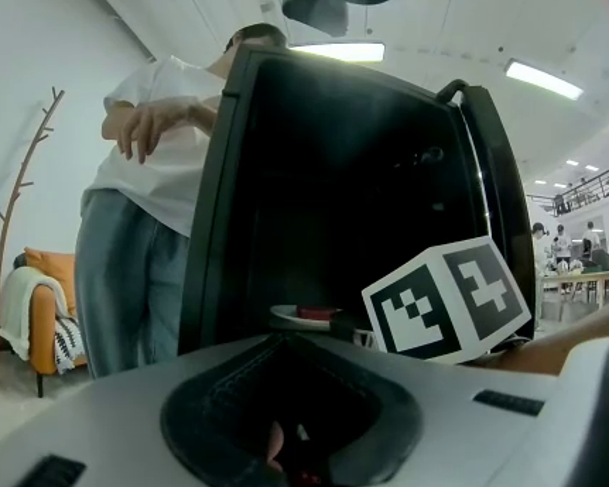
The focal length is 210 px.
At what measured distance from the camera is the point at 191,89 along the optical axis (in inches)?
18.20

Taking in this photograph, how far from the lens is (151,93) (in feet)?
1.33

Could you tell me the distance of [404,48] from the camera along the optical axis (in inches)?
64.34

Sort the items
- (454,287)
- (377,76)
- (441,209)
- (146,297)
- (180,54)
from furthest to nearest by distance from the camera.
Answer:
(180,54) > (146,297) > (441,209) > (377,76) > (454,287)

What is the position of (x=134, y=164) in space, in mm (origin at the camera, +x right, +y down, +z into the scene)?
(-327, -152, 326)

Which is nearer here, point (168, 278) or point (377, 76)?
point (377, 76)

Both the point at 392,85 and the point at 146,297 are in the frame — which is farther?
the point at 146,297

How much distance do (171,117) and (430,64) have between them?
2.77 meters

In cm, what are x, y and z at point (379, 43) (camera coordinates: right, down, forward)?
(64.7, -158.3, 128.1)

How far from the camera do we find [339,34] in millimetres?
1508

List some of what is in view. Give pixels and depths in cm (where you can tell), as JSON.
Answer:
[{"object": "fridge", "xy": [342, 199], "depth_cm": 50.4}, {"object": "person", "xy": [136, 229], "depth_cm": 34.3}, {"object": "plate", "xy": [284, 314]}]

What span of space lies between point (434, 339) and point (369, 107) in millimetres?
309

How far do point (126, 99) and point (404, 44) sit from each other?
2.54 metres

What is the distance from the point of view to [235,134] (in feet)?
0.62

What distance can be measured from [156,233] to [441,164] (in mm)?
534

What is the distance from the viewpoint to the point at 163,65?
41.2 centimetres

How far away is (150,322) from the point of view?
0.35m

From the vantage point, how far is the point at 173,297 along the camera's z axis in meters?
0.37
